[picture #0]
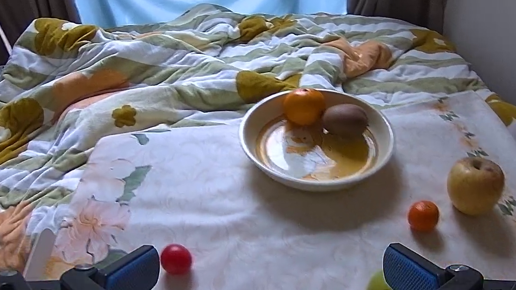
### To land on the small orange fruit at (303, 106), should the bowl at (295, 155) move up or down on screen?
up

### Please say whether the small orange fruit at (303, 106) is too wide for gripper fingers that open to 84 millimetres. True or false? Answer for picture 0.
false

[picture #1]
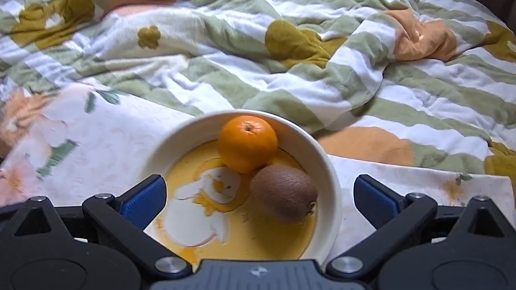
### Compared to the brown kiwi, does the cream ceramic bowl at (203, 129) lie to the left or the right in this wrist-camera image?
left

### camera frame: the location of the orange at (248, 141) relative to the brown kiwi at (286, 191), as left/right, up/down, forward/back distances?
left: 33 millimetres, up: 40 millimetres and forward: 24 millimetres

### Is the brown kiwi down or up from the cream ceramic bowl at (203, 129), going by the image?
down

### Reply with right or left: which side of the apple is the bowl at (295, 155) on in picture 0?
left

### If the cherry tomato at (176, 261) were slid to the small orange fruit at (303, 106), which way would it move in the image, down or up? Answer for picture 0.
up

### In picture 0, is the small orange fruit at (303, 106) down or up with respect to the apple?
up

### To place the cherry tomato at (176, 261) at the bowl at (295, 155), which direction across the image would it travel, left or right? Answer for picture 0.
right

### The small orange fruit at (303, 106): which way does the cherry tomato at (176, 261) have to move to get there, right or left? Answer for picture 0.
right

